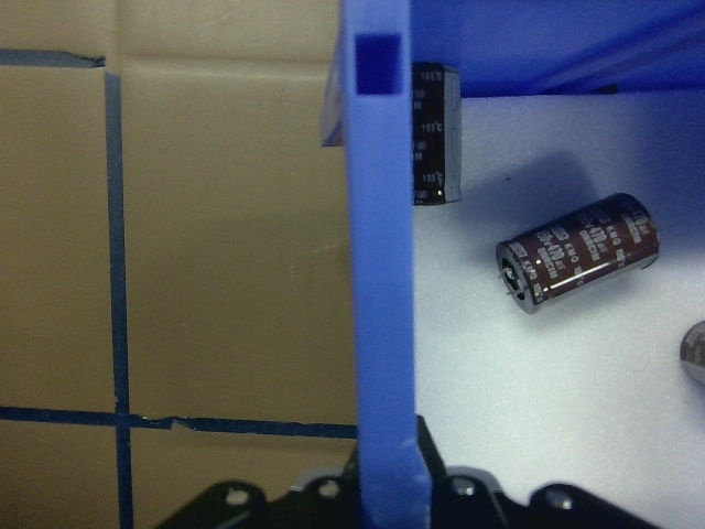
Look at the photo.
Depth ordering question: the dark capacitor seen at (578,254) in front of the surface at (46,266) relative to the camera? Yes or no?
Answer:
yes
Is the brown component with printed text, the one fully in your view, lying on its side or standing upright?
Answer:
Lying on its side
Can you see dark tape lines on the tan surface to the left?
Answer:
Yes, dark tape lines run across the tan surface.
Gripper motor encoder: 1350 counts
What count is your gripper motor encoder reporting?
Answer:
1350 counts
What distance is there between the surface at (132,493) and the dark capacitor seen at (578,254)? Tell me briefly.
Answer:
Straight line: 32.9 cm.
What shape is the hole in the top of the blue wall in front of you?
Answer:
Square
